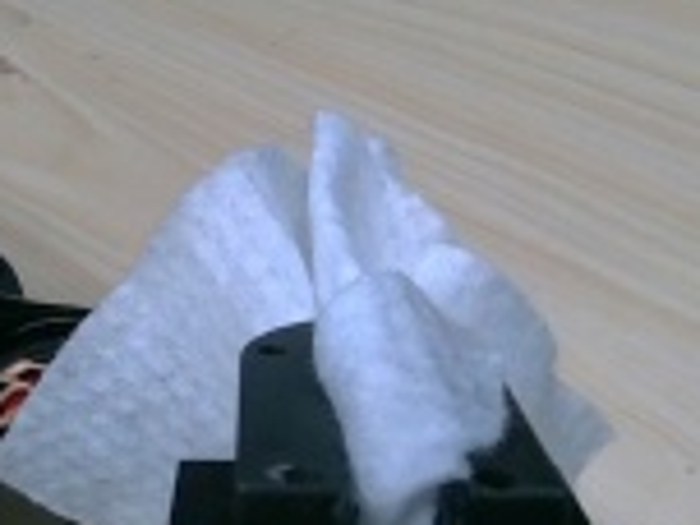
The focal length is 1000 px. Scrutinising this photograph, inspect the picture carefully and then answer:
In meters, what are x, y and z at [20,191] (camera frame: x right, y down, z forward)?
(-0.097, -0.021, 0.288)

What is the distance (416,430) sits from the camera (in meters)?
0.084

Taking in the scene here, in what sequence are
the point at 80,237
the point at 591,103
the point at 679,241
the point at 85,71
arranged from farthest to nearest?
1. the point at 85,71
2. the point at 591,103
3. the point at 80,237
4. the point at 679,241

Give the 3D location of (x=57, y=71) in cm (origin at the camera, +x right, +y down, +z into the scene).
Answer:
(-10.1, -6.6, 34.2)

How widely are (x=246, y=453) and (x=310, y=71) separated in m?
0.254

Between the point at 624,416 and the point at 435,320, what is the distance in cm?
11.9

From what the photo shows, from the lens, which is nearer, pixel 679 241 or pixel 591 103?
pixel 679 241

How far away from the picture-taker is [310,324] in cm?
10.7

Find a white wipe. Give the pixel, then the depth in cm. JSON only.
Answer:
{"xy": [366, 320], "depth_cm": 9.4}

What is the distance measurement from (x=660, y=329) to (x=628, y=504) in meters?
0.047

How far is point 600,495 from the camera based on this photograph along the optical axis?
19.0cm

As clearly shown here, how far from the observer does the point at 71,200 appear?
0.282 m

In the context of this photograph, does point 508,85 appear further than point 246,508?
Yes

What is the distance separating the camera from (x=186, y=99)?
0.317 m

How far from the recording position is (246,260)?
0.363ft

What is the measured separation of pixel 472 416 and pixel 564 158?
0.638 ft

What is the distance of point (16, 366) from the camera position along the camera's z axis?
0.485ft

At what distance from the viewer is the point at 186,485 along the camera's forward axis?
0.086 metres
